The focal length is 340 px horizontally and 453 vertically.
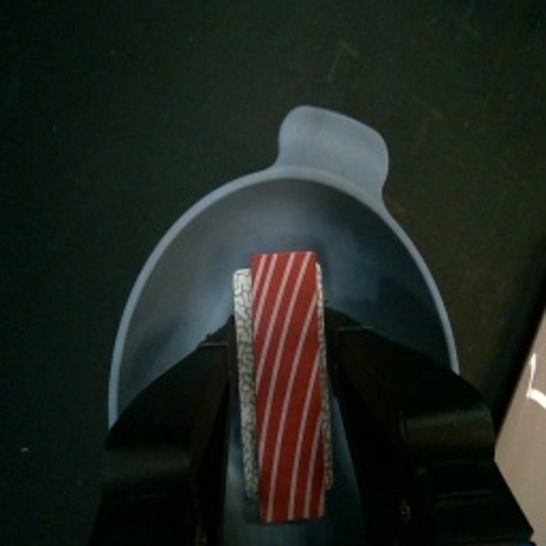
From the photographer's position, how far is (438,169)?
0.158 meters

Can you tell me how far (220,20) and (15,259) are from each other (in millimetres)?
131

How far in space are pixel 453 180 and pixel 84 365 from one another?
18.8 centimetres

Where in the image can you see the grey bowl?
(182, 257)

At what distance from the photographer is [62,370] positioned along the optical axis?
0.158 meters

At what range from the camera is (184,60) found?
16.0 centimetres

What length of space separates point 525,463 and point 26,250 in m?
0.248

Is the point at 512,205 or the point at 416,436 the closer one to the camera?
the point at 416,436

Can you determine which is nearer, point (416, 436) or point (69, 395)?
point (416, 436)

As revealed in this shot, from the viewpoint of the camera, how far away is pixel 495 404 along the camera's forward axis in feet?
0.515

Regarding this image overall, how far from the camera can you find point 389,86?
159mm

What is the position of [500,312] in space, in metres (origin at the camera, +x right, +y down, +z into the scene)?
(0.107, 0.013, 0.157)

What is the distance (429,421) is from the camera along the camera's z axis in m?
0.072

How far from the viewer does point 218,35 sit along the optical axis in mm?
160

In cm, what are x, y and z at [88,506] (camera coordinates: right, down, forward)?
(-8.8, 8.2, 15.7)

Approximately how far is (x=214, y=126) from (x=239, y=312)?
7.4cm

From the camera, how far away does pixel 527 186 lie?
15.8 cm
